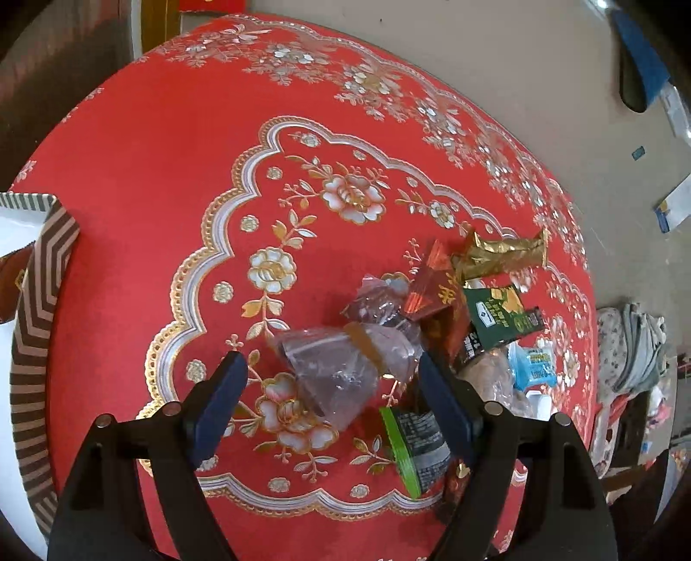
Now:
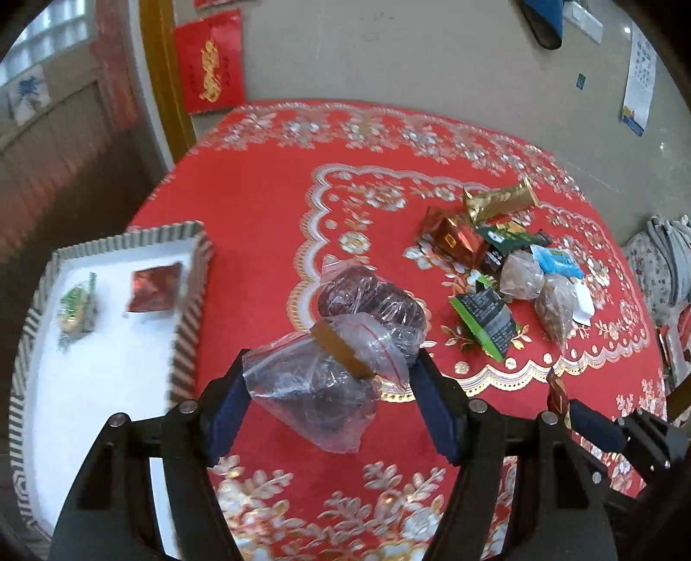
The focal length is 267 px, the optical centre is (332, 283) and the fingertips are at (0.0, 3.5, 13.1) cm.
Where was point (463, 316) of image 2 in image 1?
[390, 433]
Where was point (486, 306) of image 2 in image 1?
[428, 435]
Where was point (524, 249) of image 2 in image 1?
[504, 348]
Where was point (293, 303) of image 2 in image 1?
[153, 355]
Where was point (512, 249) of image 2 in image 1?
[495, 345]
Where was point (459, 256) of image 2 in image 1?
[424, 327]
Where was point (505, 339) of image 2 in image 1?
[434, 476]
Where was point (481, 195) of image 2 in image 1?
[491, 240]
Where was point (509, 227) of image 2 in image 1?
[506, 298]
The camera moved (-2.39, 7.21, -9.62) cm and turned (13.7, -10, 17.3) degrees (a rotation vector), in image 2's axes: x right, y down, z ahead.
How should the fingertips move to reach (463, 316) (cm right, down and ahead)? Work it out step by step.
In image 1: (390, 433)
Lens distortion: too large to triangulate
Depth by eye: about 18.5 cm
Right of the camera: about 10.0 cm
Down from the camera: about 2.5 cm
From the fingertips = (right, down, depth) - fingertips = (10.0, 2.5, 18.5) - (0.0, 3.5, 13.1) = (10.0, -1.0, 5.4) cm
Between the fingers? no
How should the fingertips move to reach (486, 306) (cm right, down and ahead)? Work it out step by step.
In image 1: (428, 435)
Lens distortion: too large to triangulate
Depth by eye: about 17.5 cm
Right of the camera: about 11.6 cm
Down from the camera: about 1.7 cm
From the fingertips = (right, down, depth) - fingertips = (11.6, 1.7, 17.5) - (0.0, 3.5, 13.1) = (11.6, -1.8, 4.4) cm
Between the fingers? no
